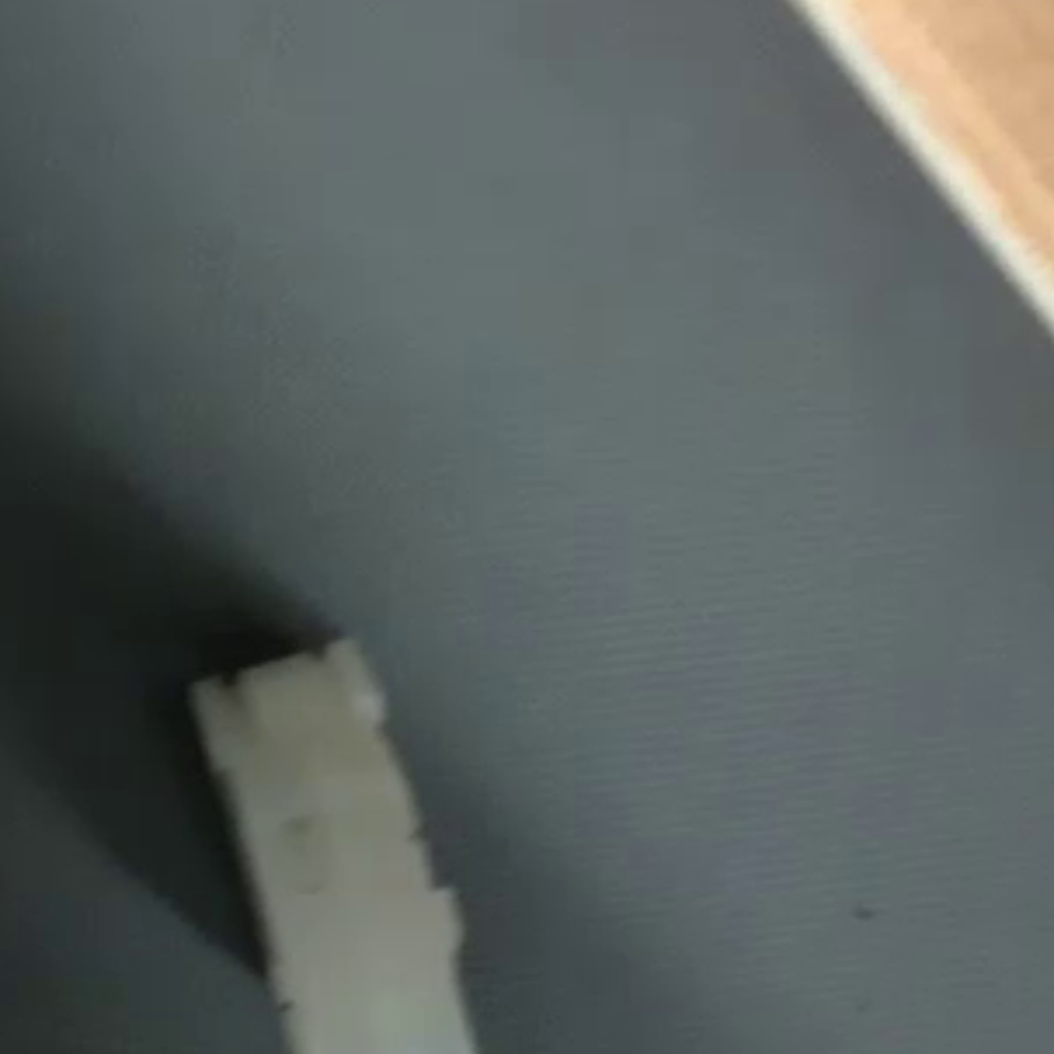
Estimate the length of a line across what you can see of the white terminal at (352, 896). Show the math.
Actual size ≈ 1.2 cm
Edges: (259, 924), (432, 873)
Size in pixels = √((432 - 259)² + (924 - 873)²) = 180 px
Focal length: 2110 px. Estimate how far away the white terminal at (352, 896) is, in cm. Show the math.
Distance = focal length · actual size / size in pixels = 2110 · 1.2 / 180 = 14.1 cm
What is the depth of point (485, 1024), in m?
0.168
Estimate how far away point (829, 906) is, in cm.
16.8
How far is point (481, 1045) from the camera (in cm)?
16.8
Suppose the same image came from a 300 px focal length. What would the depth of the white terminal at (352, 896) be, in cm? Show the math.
Distance = focal length · actual size / size in pixels = 300 · 1.2 / 180 = 2.0 cm
